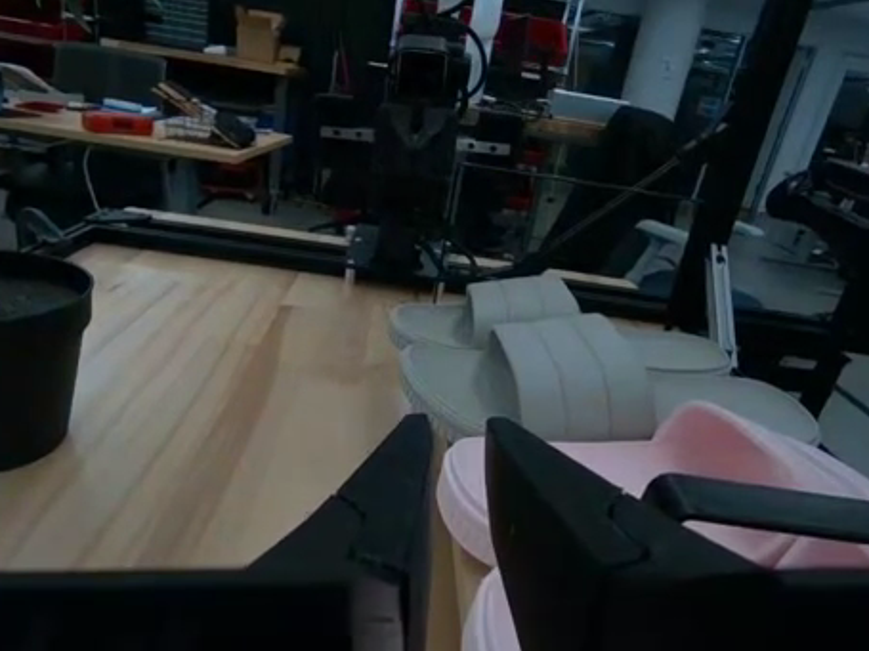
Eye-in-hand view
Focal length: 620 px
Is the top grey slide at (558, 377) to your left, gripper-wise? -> No
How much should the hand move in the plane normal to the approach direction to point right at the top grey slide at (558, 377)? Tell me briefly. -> Move 7.5 cm to the right and 8.0 cm down.
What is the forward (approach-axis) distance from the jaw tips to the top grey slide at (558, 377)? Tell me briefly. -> Approximately 22.3 cm.
